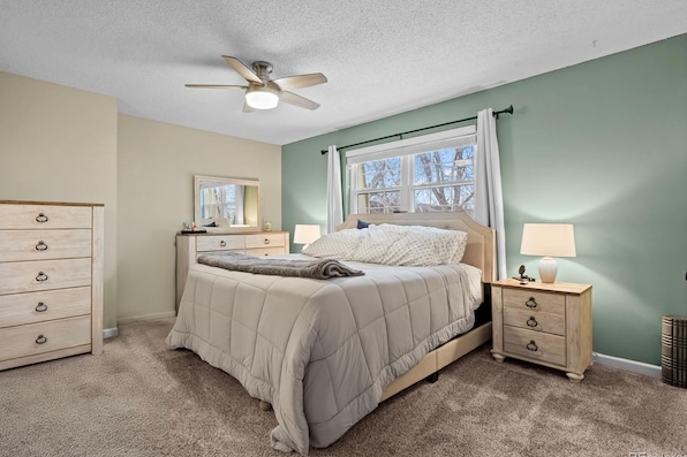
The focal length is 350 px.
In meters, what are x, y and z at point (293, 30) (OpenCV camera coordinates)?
(-0.34, -1.35, 2.34)

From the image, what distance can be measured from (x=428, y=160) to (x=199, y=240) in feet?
9.49

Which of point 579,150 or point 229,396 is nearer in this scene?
point 229,396

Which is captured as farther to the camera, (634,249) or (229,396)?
(634,249)

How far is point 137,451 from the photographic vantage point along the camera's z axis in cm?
162

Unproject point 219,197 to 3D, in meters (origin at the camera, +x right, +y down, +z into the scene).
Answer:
(-1.75, -0.44, 4.86)

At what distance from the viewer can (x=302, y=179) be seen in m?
5.31

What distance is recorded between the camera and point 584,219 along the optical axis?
2837mm

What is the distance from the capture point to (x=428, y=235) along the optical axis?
3.10 metres

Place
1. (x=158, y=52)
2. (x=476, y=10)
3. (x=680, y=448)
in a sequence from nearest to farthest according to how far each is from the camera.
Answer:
(x=680, y=448)
(x=476, y=10)
(x=158, y=52)

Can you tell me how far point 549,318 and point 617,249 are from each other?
0.79 metres

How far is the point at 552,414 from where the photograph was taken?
6.53ft

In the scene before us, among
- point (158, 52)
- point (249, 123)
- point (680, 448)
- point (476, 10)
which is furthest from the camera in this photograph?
point (249, 123)

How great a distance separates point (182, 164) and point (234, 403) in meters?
3.41

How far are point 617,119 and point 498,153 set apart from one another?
2.86ft

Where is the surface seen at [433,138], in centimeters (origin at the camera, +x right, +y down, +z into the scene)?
(97, -97, 378)

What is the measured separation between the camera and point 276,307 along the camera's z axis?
190cm

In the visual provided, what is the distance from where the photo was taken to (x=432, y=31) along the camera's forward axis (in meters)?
2.39

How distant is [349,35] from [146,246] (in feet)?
11.2

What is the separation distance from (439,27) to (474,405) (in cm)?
241

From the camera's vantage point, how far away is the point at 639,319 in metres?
2.62

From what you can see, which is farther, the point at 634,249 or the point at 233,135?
the point at 233,135

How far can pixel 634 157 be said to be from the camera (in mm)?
2618
